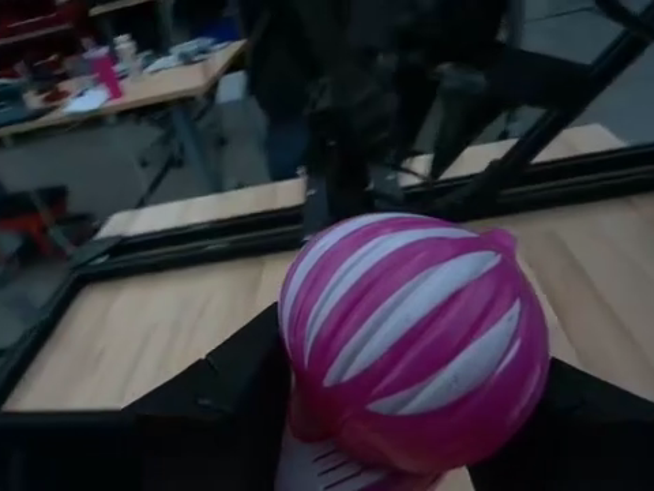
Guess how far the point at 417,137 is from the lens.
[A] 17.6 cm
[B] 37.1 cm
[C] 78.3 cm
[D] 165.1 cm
B

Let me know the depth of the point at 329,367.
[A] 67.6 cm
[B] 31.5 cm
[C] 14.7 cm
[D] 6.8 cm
D

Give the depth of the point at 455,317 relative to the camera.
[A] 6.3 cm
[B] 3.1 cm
A

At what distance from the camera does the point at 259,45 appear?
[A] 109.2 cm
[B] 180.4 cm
B

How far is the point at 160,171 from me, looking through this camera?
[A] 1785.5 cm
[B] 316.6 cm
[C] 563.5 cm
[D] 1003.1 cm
B

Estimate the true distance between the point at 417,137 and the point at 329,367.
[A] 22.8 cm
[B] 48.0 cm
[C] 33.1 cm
C

